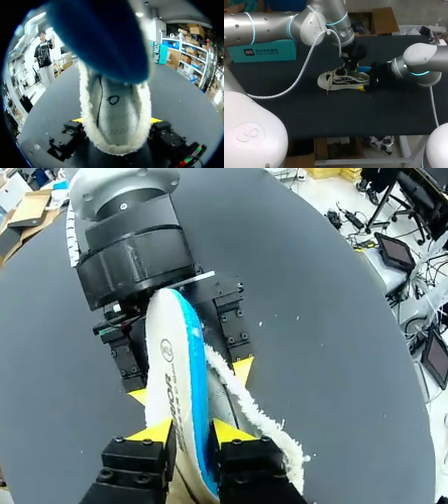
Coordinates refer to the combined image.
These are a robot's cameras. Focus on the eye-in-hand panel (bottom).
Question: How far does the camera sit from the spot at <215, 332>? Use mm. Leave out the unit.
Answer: 223

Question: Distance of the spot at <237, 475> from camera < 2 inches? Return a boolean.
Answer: False

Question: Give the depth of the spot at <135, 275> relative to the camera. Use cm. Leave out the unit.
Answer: 8.6

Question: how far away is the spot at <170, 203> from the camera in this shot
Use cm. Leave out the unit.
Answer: 12.2

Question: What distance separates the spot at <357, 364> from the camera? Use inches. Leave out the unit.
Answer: 8.3

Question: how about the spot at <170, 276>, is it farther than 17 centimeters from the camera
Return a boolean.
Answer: False

